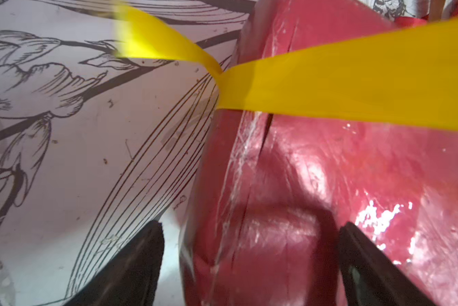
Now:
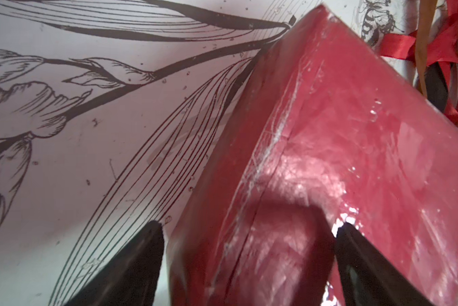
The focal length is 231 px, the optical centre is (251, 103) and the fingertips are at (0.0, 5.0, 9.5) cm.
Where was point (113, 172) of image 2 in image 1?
[129, 151]
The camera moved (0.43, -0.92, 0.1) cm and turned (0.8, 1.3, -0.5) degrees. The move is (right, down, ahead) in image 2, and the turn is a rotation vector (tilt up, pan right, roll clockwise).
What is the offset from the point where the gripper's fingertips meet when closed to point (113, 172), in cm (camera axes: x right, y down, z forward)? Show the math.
Match in image 1: (129, 151)
Lens distortion: small, but non-square pixels can throw off triangulation
Estimated depth ≈ 13.2 cm
Right of the camera ≈ -7.9 cm
Down from the camera ≈ 3.6 cm
From the fingertips = (right, down, depth) − fingertips = (-7.9, 3.6, 13.2) − (0.0, 5.0, 9.5) = (-7.9, -1.4, 3.7) cm
Between the fingers? no
